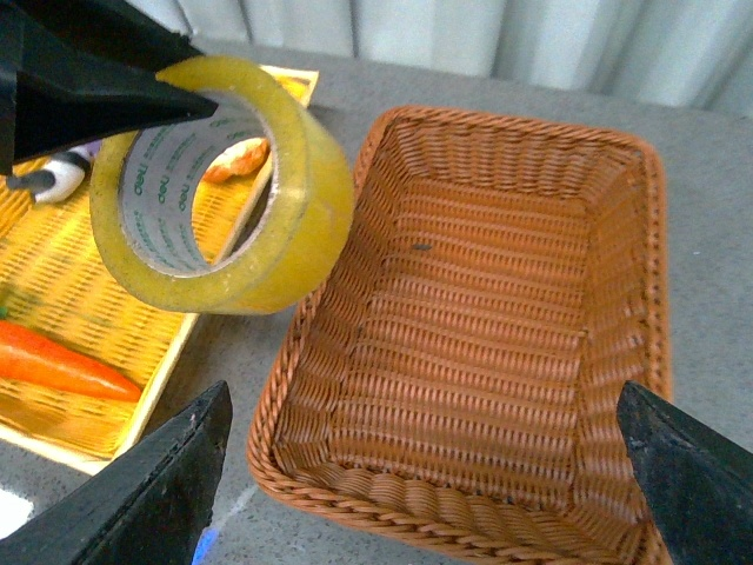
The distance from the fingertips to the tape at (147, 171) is 182 mm.
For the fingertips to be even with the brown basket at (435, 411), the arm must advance 169 mm.
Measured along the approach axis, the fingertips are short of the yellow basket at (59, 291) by 276 mm.
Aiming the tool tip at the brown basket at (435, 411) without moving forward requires 33 mm to the right and 173 mm down.
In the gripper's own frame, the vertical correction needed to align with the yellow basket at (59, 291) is 138 mm down.
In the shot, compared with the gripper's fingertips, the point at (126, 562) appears lower.
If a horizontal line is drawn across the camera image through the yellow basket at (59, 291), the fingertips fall below it.
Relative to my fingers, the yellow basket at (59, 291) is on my left.
